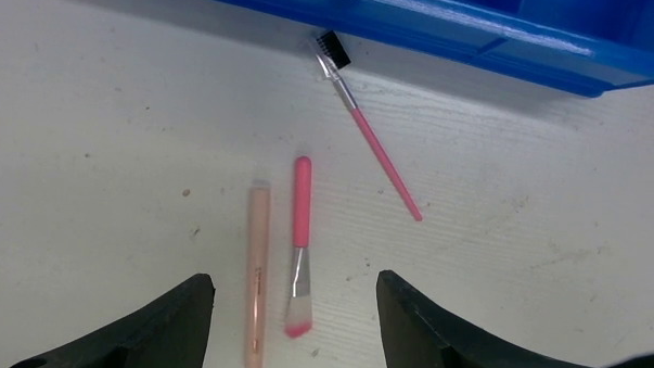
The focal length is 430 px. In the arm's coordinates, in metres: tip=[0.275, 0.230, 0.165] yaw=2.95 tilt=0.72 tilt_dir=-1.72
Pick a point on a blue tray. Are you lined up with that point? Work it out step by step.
Blue tray: at (590, 47)
Where the gripper would land, going straight down: (309, 222)
Gap right in the picture ≈ 0.126 m
Gap up in the picture ≈ 0.089 m
Picture right, in the arm's axes = (cos(yaw), sin(yaw)) = (cos(2.95), sin(2.95)) = (-0.982, 0.190)
Picture up, in the arm's axes = (-sin(yaw), cos(yaw)) = (-0.190, -0.982)
Move = gap right × picture right + gap up × picture up = 0.126 × (-0.982, 0.190) + 0.089 × (-0.190, -0.982) = (-0.141, -0.063) m
Goal = tip + move = (0.275, 0.230) + (-0.141, -0.063) = (0.134, 0.167) m
Length of the move = √((-0.141)² + (-0.063)²) = 0.154 m
Lined up (within 0.02 m)? 0.154 ≥ 0.02, so no
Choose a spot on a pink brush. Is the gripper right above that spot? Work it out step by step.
Pink brush: at (298, 319)
Where the gripper would land, going straight down: (309, 222)
Gap right in the picture ≈ -0.008 m
Gap up in the picture ≈ -0.069 m
Picture right, in the arm's axes = (cos(yaw), sin(yaw)) = (cos(2.95), sin(2.95)) = (-0.982, 0.190)
Picture up, in the arm's axes = (-sin(yaw), cos(yaw)) = (-0.190, -0.982)
Move = gap right × picture right + gap up × picture up = -0.008 × (-0.982, 0.190) + (-0.069) × (-0.190, -0.982) = (0.021, 0.066) m
Goal = tip + move = (0.275, 0.230) + (0.021, 0.066) = (0.296, 0.296) m
Length of the move = √(0.021² + 0.066²) = 0.069 m
Lined up (within 0.02 m)? 0.069 ≥ 0.02, so no
